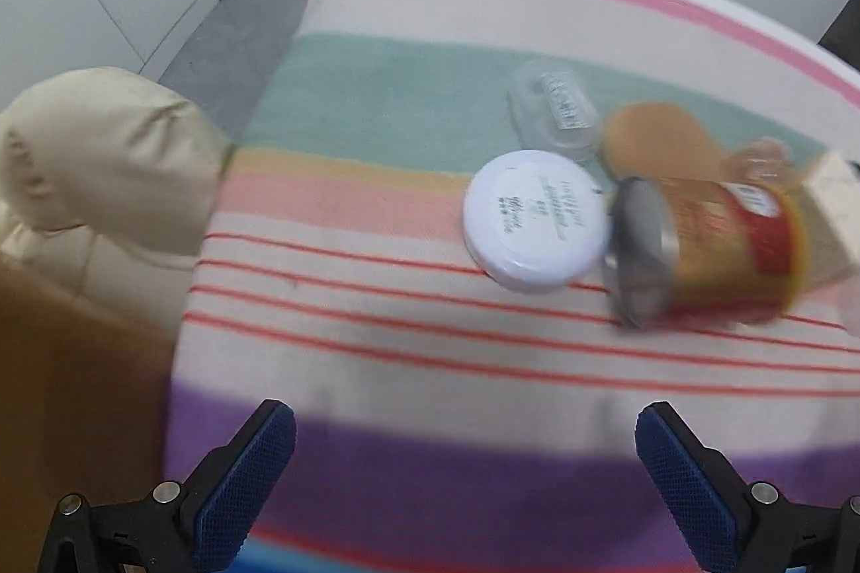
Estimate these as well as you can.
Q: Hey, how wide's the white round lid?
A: Looks like 55 mm.
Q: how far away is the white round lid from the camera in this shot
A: Maybe 148 mm.
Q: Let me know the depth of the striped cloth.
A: I'd estimate 134 mm.
